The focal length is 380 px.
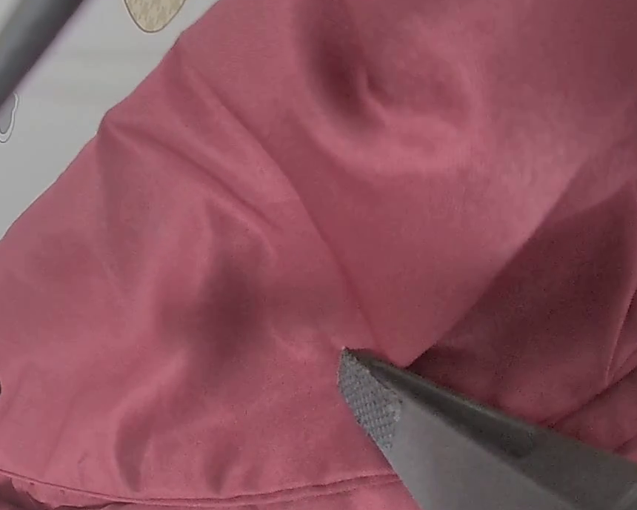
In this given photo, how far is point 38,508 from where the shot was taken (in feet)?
0.510

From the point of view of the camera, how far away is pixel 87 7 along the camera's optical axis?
13.2cm

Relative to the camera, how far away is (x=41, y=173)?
150 millimetres

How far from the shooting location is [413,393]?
0.081m

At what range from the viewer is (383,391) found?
0.279 feet

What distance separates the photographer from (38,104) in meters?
0.149

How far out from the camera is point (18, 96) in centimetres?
15.7

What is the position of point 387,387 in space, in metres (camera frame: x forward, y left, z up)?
(0.084, -0.015, -0.027)

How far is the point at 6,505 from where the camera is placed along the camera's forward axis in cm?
15.7

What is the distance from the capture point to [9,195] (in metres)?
0.165

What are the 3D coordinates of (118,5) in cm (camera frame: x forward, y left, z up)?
(12.4, 7.8, 10.5)

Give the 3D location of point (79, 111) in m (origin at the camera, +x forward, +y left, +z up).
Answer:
(0.137, 0.101, 0.061)
